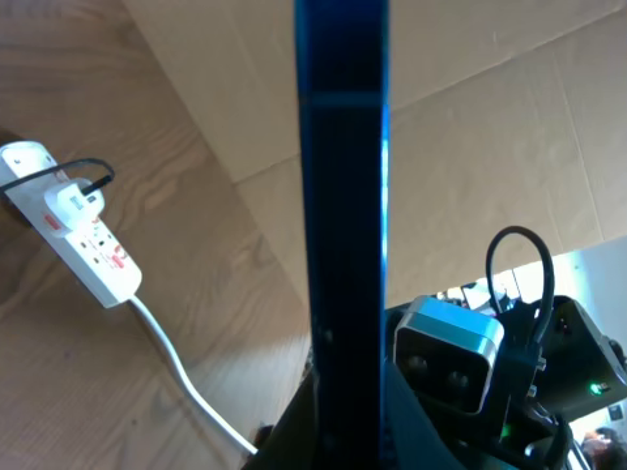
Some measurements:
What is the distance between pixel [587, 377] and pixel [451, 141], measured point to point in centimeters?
60.0 centimetres

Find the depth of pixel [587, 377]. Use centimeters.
22.5 centimetres

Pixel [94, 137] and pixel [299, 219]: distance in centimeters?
43.1 centimetres

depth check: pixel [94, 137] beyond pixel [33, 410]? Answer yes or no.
yes

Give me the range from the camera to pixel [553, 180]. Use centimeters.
74.4 centimetres

